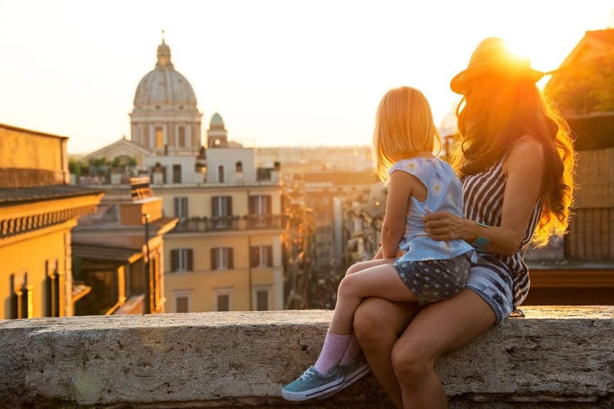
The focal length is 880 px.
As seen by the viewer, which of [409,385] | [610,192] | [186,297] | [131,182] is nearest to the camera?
[409,385]

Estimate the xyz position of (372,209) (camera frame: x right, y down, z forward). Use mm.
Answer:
(2807, 229, 37969)

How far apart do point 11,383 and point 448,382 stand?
1.70m

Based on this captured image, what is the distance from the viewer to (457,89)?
3830 millimetres

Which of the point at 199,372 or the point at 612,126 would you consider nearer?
the point at 199,372

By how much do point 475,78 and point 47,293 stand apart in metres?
13.3

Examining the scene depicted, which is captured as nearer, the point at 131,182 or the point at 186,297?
the point at 131,182

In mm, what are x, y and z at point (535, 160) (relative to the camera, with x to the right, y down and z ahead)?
(897, -171, 3465)

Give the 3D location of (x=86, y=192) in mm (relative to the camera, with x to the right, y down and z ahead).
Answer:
(-4394, -233, 17578)

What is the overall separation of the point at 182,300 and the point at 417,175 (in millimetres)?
40591

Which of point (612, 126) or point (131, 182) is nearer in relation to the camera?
point (612, 126)

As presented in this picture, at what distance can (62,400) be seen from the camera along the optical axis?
3348 mm

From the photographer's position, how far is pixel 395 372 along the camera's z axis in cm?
304

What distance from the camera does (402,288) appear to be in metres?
3.14

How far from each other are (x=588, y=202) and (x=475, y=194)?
851 cm

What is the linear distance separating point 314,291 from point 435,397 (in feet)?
213

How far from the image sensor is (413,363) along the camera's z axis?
3008 mm

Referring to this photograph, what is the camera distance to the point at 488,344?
3.29 meters

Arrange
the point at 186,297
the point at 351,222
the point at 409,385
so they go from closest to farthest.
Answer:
1. the point at 409,385
2. the point at 186,297
3. the point at 351,222

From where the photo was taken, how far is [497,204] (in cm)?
355

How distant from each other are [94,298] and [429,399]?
65.1ft

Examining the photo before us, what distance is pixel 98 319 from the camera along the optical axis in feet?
12.2

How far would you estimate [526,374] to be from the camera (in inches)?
130
